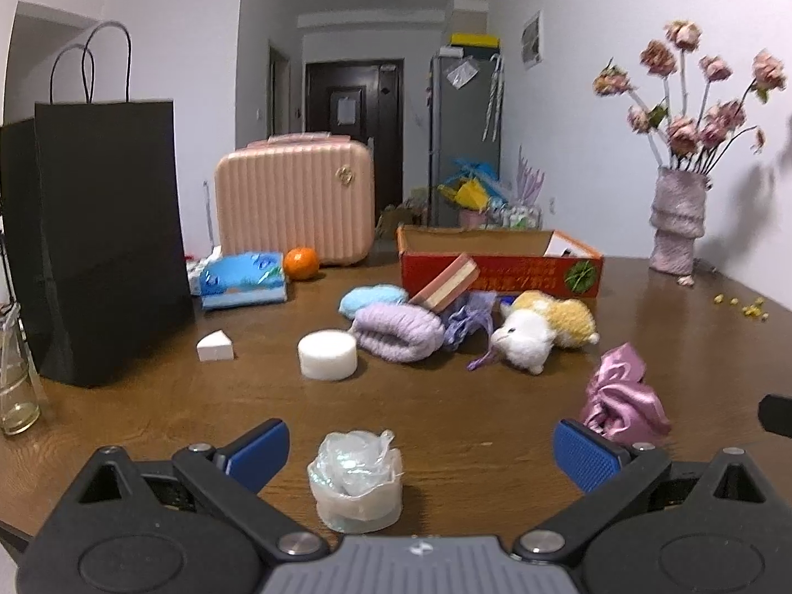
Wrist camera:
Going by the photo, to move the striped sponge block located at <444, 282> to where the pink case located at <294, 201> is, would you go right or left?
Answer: Left
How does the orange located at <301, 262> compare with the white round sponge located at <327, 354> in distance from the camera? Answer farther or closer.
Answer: Farther
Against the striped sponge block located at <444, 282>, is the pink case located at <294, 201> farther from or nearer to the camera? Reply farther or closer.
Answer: Farther
